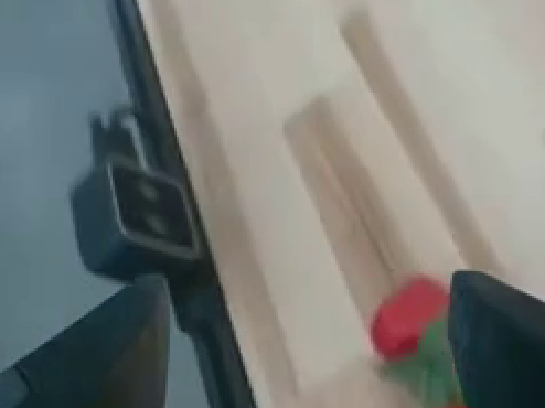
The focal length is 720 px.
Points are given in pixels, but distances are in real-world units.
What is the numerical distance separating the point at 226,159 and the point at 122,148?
0.167 ft

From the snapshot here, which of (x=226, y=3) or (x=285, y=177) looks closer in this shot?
(x=285, y=177)

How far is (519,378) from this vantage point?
0.086m

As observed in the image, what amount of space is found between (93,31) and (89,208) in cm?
18.4

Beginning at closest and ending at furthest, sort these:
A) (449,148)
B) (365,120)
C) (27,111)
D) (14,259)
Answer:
(449,148) → (365,120) → (14,259) → (27,111)

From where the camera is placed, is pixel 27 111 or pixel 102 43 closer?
pixel 102 43

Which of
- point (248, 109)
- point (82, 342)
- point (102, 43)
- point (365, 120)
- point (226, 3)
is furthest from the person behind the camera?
point (102, 43)

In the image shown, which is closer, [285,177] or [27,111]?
[285,177]

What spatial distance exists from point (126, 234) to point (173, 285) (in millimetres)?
50

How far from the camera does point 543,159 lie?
0.242 meters

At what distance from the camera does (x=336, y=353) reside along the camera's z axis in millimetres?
267

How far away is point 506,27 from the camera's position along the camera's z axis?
0.871 ft

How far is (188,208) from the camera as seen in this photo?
32.2 centimetres

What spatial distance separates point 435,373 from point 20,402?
0.174 m

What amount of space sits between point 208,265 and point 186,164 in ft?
0.196

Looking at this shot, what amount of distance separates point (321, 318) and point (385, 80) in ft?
0.324

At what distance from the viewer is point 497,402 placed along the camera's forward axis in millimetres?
92

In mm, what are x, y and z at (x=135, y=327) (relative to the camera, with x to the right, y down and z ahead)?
(-16, 15, 85)

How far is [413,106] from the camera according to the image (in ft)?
0.917

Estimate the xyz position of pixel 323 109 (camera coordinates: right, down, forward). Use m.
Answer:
(0.021, -0.041, 0.306)

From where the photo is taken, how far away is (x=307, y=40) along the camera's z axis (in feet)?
1.065

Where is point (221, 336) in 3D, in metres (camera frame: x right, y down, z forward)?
(-0.022, 0.055, 0.301)

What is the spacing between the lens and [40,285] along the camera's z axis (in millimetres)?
1763
